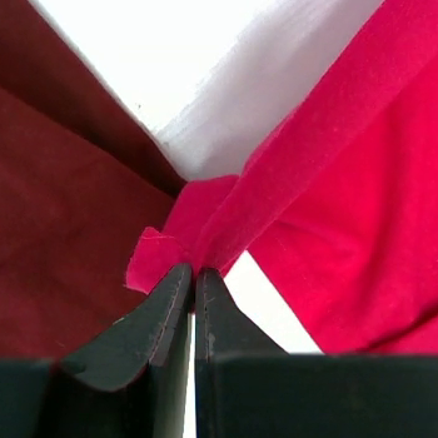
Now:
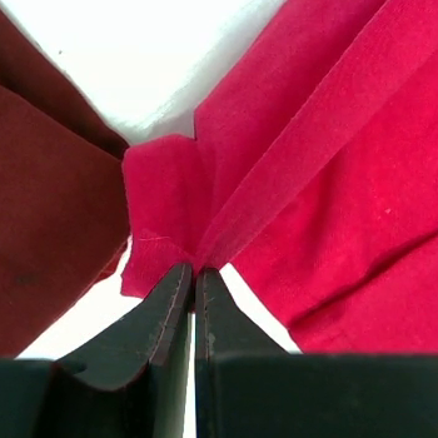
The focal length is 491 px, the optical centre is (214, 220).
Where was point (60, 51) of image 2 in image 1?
[139, 105]
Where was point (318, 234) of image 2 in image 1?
[372, 281]
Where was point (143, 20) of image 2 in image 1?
[218, 81]
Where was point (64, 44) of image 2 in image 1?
[143, 100]
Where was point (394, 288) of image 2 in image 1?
out of view
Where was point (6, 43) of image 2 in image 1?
[92, 99]
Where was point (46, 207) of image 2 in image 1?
[127, 254]
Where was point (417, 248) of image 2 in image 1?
out of view
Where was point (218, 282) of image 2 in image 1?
on the gripper
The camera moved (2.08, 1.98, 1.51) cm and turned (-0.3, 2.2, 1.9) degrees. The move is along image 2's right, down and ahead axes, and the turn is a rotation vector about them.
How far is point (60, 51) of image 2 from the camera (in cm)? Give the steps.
Match in image 1: (139, 105)
Lens distortion: small
Corrected for the turn = (139, 105) rotated by (0.3, -2.2, -1.9) degrees = (116, 104)
Parallax in x = 116 - 60 = 56 px
Pixels from centre = 116 - 214 = -98 px
Depth = (focal length * move right - pixels from centre * move ahead) / parallax = (491 * 2.08 - (-98) * 1.51) / 56 = (1021.28 - (-147.98)) / 56 = 1169.26 / 56 = 20.9 cm
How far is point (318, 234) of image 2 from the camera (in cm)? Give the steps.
Match in image 1: (372, 281)
Lens distortion: small
Corrected for the turn = (372, 281) rotated by (0.3, -2.2, -1.9) degrees = (353, 273)
Parallax in y = 273 - 234 = 39 px
Pixels from centre = 273 - 220 = 53 px
Depth = (focal length * move down - pixels from centre * move ahead) / parallax = (491 * 1.98 - 53 * 1.51) / 39 = (972.18 - 80.03) / 39 = 892.15 / 39 = 22.9 cm
